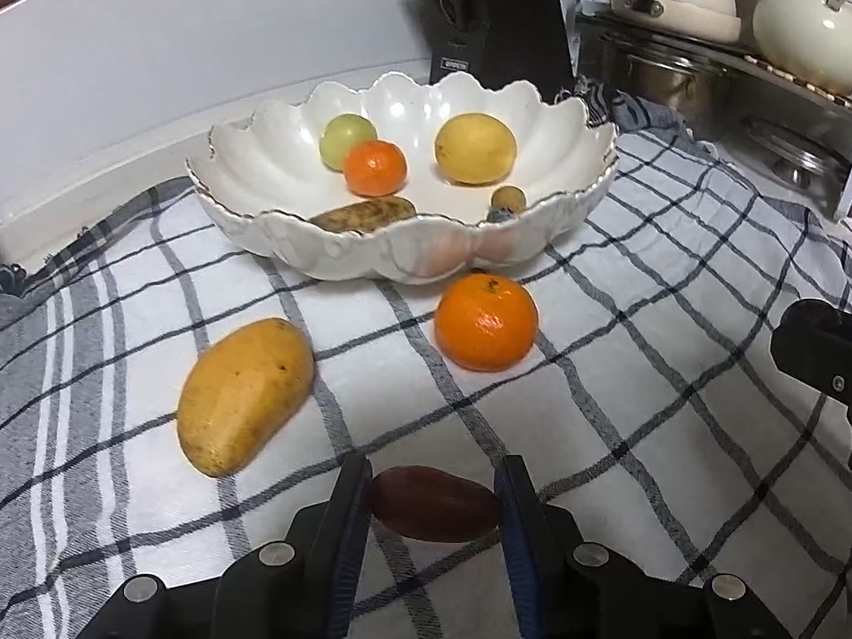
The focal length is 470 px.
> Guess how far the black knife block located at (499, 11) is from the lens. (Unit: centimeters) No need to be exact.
Around 36 centimeters
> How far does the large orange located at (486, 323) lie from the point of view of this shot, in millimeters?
Around 198 millimeters
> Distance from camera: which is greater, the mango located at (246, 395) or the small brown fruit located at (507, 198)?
The small brown fruit
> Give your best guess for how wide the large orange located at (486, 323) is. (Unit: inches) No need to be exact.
Around 2 inches
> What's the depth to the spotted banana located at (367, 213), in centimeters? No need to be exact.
Around 25 centimeters
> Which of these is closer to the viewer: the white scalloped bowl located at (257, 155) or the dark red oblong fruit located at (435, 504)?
The dark red oblong fruit
